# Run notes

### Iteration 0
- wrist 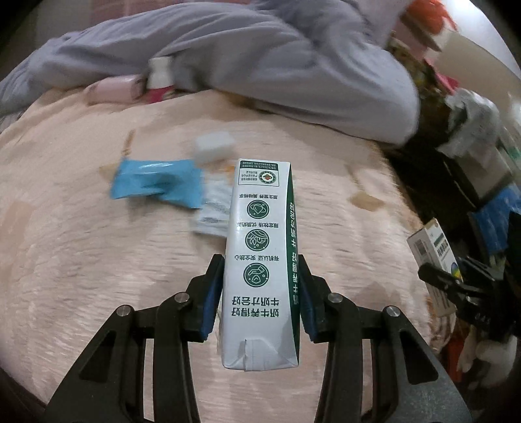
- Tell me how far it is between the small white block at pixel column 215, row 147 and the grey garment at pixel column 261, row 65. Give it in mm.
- ~170 mm.
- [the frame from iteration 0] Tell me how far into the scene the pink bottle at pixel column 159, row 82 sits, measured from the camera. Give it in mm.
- ~289 mm.

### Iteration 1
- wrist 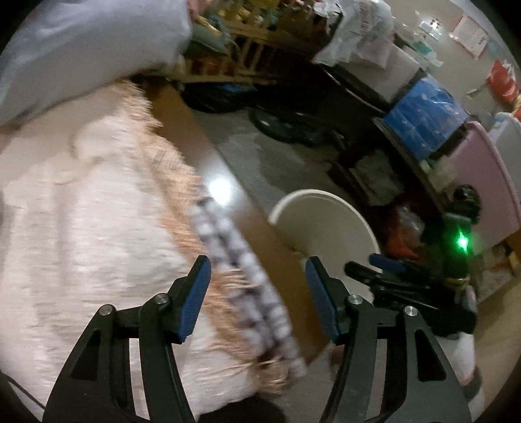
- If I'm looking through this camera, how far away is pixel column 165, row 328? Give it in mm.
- ~60 mm.

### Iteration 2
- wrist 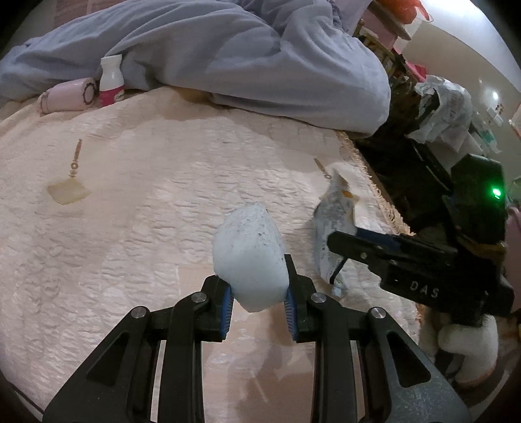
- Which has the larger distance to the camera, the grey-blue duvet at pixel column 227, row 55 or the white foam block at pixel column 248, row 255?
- The grey-blue duvet.
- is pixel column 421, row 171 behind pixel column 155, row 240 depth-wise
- Yes.
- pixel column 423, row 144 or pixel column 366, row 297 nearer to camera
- Pixel column 366, row 297.
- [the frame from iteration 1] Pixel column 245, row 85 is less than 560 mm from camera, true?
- No.
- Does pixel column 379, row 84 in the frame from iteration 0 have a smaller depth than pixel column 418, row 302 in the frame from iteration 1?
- No.
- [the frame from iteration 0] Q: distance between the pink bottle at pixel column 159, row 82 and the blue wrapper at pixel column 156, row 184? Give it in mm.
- ~234 mm.
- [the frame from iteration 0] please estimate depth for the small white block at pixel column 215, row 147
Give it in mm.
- ~263 mm.
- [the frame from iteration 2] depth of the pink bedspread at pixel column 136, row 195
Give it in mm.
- ~202 mm.
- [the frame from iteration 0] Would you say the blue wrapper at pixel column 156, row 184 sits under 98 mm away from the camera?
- No.
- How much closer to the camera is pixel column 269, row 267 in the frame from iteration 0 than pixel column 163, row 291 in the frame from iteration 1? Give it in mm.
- 40 mm.
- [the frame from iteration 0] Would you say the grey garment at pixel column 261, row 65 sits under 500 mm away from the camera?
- Yes.
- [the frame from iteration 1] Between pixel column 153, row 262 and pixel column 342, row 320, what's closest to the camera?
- Pixel column 342, row 320.
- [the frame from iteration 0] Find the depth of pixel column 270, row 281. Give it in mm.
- ~97 mm.
